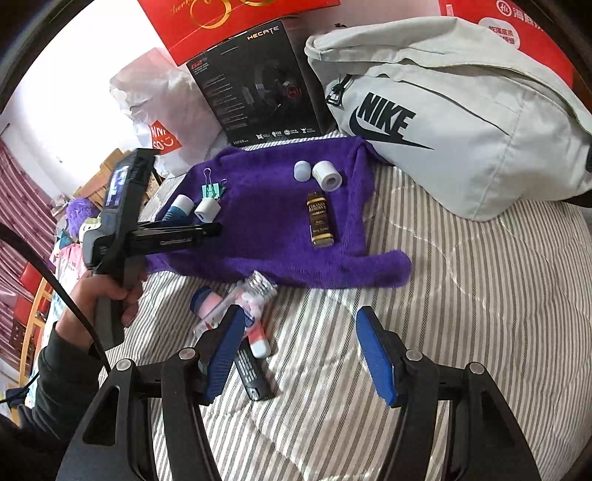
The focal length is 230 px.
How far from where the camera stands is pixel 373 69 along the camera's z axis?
0.215 metres

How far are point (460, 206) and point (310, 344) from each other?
20.6 cm

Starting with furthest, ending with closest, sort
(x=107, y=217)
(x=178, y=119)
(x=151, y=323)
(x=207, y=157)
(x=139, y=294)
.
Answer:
1. (x=207, y=157)
2. (x=178, y=119)
3. (x=151, y=323)
4. (x=139, y=294)
5. (x=107, y=217)

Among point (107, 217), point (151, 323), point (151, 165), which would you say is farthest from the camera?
point (151, 323)

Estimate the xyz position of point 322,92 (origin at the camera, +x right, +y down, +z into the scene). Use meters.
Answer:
(0.038, -0.277, 0.325)

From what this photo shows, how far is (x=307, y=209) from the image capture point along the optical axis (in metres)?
0.275

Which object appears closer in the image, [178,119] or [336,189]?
[336,189]

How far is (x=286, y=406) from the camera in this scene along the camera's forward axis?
0.161 metres

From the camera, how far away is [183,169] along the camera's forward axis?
1.512ft

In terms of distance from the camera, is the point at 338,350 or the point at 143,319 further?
the point at 143,319

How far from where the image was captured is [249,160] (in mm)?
354

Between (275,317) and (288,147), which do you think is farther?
(288,147)

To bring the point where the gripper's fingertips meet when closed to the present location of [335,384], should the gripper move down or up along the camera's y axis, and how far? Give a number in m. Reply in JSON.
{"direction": "down", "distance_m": 0.071}

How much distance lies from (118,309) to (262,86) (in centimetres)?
39.1

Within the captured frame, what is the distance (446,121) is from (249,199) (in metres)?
0.271

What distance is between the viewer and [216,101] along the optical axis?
13.97 inches

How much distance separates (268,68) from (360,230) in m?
0.308

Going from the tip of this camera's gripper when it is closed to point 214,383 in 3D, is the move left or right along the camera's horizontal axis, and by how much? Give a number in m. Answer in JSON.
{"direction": "left", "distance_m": 0.031}

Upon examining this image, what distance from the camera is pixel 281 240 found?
25.9 cm

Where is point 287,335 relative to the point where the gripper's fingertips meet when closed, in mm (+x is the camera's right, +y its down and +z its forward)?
(-14, 41, 71)

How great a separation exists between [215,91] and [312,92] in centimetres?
18.9

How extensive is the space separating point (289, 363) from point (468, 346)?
158 millimetres

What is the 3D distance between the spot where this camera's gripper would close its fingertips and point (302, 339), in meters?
0.077

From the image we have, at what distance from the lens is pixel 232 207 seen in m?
0.326

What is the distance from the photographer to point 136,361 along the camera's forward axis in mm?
229

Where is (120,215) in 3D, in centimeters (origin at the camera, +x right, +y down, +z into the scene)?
(-16.2, -3.2, 15.6)

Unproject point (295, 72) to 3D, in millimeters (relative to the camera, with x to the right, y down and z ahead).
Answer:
(-9, -283, 278)
